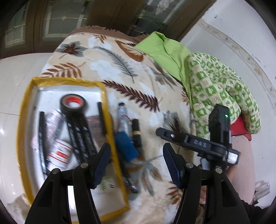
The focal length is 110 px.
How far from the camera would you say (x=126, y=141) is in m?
0.230

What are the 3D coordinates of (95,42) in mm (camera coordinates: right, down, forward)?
(-186, -338, 372)

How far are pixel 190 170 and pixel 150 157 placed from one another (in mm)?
203

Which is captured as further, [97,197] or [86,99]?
[86,99]

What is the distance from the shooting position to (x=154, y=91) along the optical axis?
374 mm

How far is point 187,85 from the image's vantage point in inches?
17.58

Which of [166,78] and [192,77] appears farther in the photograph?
[166,78]

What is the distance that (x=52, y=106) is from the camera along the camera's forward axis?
18.4 cm

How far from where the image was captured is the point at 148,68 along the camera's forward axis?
42.9 centimetres

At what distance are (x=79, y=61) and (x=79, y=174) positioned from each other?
344mm

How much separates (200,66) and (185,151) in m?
0.362

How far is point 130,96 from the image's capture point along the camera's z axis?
0.316 meters

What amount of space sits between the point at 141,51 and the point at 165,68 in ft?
0.467

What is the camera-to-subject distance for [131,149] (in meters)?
0.230

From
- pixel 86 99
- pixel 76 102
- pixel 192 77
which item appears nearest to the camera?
pixel 76 102

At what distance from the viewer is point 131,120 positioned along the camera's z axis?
0.276 metres

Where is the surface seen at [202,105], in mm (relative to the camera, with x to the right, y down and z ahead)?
(278, -45, 392)

